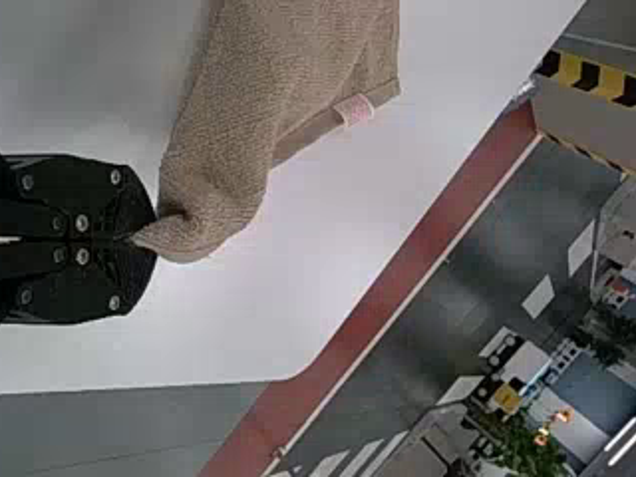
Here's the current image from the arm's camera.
1. Tell me the distance from the viewpoint to the towel located at <253, 110>. Give it in meters.
0.23
2. Tell me the distance from the viewpoint to point <394, 275>. Give it in meters.
2.65
3. Tell me the distance from the viewpoint to point <535, 86>. Give it in meters.
2.30
4. Tell me the distance from the viewpoint to point <340, 217>. Give it in meters.
0.41
5. Tell me the distance from the viewpoint to point <102, 78>. Give it in meters.
0.21
